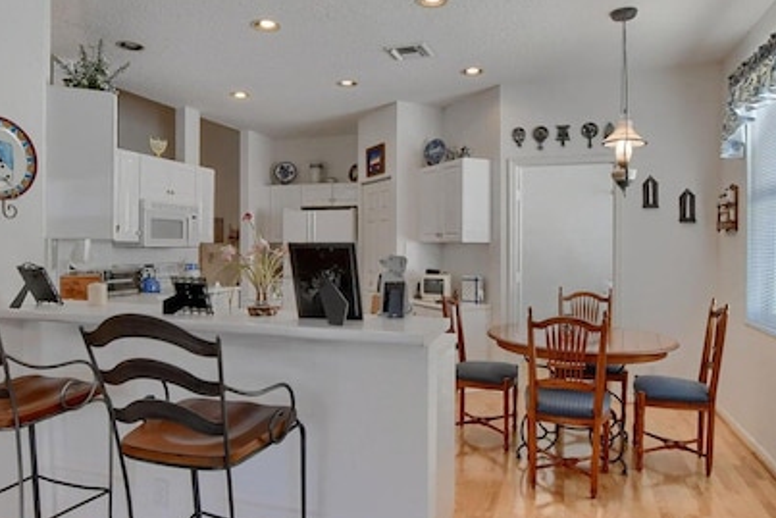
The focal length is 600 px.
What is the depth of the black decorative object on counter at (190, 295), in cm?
246.3
